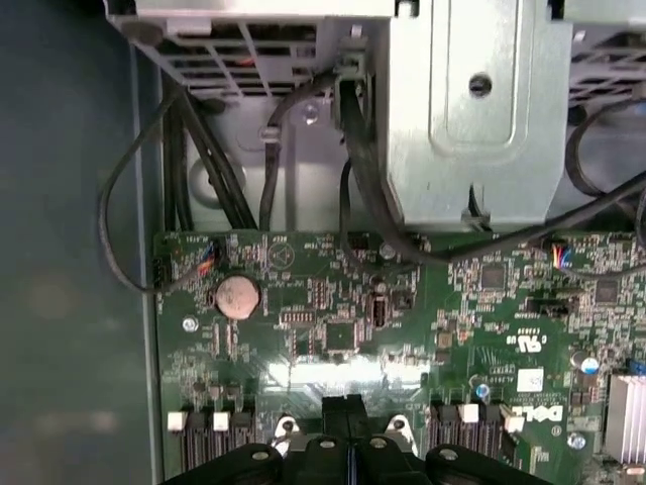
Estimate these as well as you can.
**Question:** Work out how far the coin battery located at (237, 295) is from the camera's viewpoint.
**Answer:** The camera is 18.5 cm from the coin battery located at (237, 295).

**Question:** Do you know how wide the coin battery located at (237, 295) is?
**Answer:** My estimate is 2.0 cm.

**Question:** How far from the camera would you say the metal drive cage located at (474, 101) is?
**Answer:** Roughly 10.4 cm.

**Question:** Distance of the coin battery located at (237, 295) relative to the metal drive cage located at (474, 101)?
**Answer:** Around 12.8 cm, point to point.

